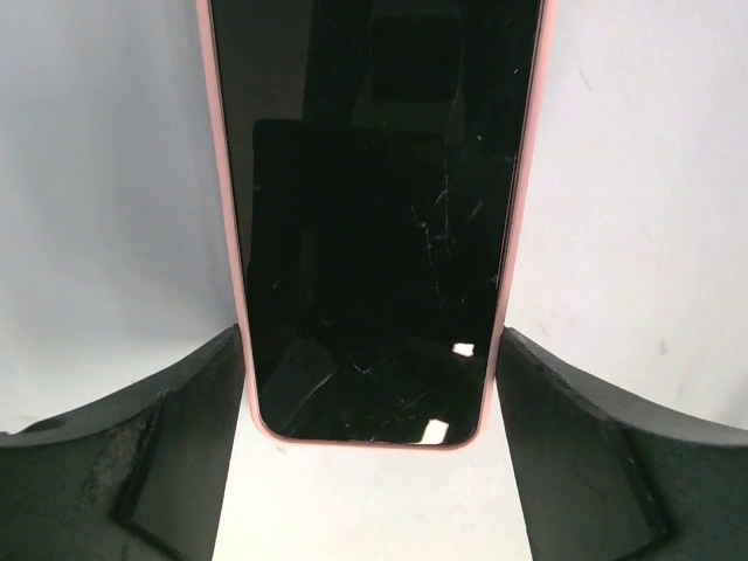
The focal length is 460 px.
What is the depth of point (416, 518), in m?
0.23
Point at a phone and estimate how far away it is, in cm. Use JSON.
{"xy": [375, 122], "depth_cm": 11.0}
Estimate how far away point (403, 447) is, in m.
0.16
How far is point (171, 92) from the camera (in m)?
0.12
